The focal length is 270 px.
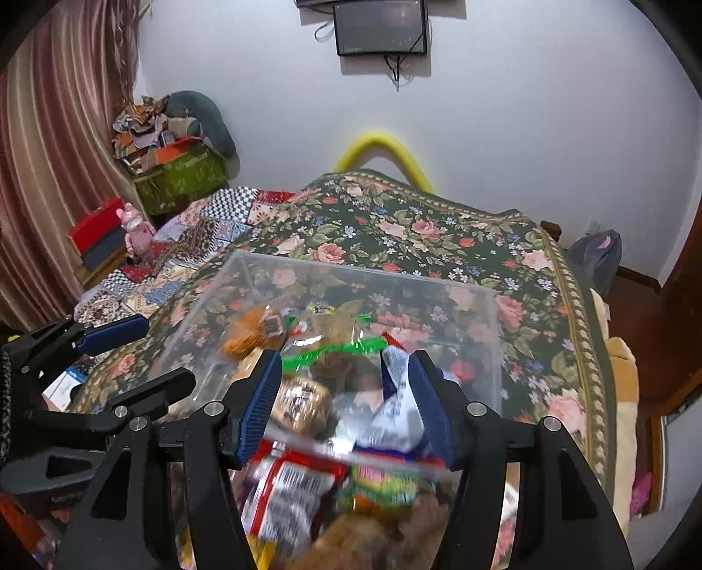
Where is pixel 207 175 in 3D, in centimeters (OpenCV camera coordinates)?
(-81.5, -69.6, 137.8)

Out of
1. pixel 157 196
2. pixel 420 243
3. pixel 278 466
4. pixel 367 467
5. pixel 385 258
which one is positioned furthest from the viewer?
pixel 157 196

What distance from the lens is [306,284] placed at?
10.57 inches

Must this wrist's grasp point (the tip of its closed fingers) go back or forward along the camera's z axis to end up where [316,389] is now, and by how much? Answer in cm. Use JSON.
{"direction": "forward", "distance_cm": 5.0}

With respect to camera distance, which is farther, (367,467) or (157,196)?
(157,196)

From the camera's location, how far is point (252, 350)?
209 mm

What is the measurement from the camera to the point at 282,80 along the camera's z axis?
1.050 metres

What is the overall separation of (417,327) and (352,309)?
7.0cm

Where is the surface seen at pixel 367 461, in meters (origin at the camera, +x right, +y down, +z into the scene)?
(0.014, 0.098, 0.134)

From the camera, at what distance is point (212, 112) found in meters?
1.161

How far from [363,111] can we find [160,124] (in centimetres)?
122.4

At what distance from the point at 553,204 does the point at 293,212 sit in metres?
1.341

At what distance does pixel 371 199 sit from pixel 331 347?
39.9 cm

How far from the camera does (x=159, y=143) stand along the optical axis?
112.4 centimetres

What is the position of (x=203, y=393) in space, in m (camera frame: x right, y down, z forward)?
(-0.138, 0.102, 0.229)

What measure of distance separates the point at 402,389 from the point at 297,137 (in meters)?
1.434

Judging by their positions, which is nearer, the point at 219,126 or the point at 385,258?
the point at 385,258

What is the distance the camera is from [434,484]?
0.551 feet

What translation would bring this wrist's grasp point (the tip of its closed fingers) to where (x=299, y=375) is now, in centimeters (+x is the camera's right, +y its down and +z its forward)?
(-3.2, 2.5, 5.9)

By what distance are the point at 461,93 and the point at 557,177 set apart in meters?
0.624

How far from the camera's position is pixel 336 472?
16.5 cm

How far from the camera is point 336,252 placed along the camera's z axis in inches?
14.98

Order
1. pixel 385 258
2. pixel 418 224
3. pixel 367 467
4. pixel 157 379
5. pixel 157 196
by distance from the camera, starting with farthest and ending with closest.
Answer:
pixel 157 196, pixel 418 224, pixel 385 258, pixel 367 467, pixel 157 379

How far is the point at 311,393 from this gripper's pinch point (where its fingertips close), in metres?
0.063

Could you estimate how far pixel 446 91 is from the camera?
89.4 cm

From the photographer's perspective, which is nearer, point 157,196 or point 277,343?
point 277,343

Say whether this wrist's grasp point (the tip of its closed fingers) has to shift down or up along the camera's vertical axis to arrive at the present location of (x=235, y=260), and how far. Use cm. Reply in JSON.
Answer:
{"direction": "up", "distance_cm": 6.8}
